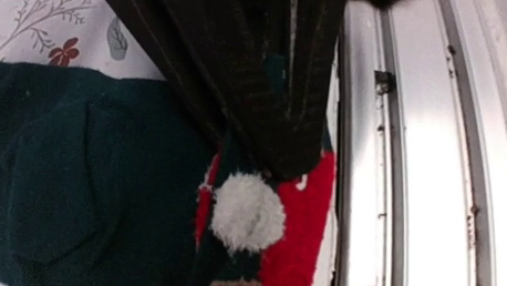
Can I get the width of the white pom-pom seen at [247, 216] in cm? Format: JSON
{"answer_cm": 1.7}
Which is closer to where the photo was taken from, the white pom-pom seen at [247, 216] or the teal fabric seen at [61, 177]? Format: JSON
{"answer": "white pom-pom"}
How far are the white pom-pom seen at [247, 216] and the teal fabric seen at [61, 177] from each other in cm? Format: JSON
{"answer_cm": 6.7}
